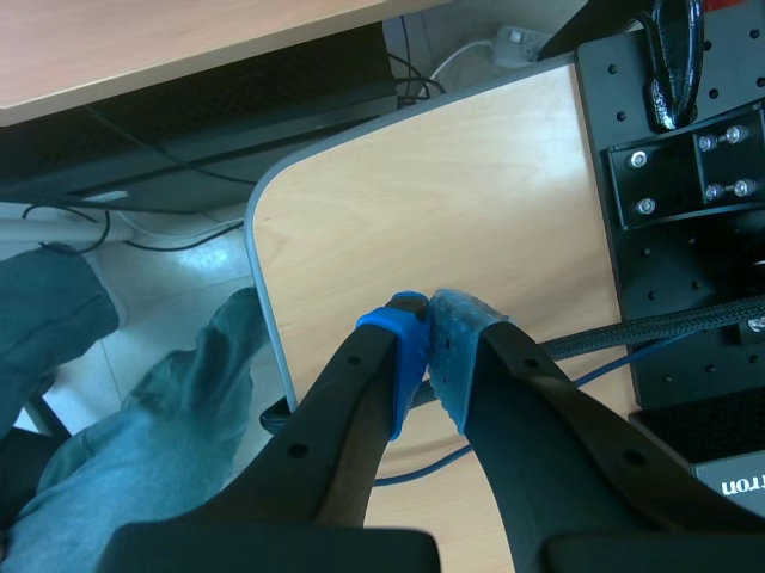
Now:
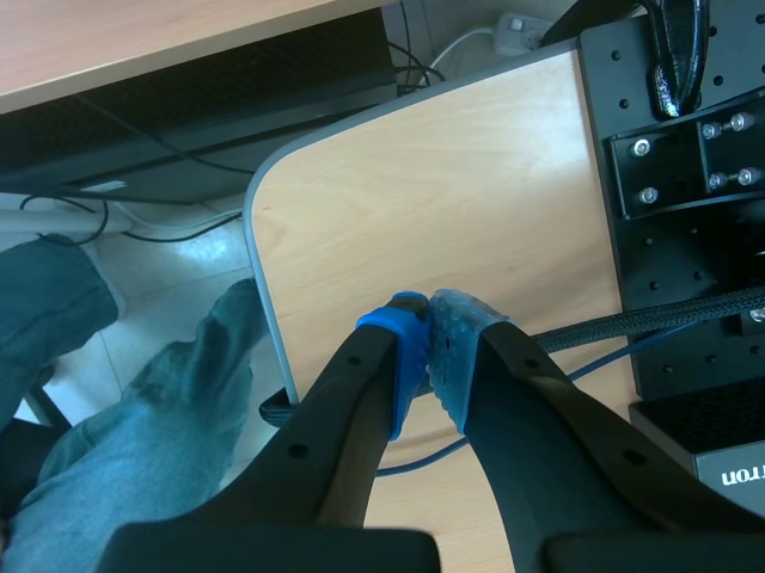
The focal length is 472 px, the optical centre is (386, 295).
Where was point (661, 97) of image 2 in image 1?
[658, 110]
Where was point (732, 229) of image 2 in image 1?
[729, 240]
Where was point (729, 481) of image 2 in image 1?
[729, 491]
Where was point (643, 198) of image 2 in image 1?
[641, 209]
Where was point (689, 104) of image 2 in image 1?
[685, 117]
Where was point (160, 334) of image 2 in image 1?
[161, 343]
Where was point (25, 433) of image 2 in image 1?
[25, 442]
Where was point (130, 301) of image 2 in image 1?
[131, 310]
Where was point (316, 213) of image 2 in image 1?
[317, 223]
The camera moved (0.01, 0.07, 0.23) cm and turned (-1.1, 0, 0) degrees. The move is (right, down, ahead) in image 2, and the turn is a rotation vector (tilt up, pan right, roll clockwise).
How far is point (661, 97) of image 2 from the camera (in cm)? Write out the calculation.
Same point in image 1: (658, 110)
Lens distortion: small
Without the rotation = (658, 110) rotated by (1.1, 0, 0) degrees = (660, 99)
Parallax in y = 99 - 97 = 2 px, too small to triangulate
Depth ≈ 28.9 cm
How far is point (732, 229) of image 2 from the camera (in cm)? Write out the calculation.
Same point in image 1: (729, 240)
Lens distortion: small
Without the rotation = (729, 240) rotated by (1.1, 0, 0) degrees = (730, 231)
Parallax in x = 730 - 732 = -2 px, too small to triangulate
Depth ≈ 30.4 cm
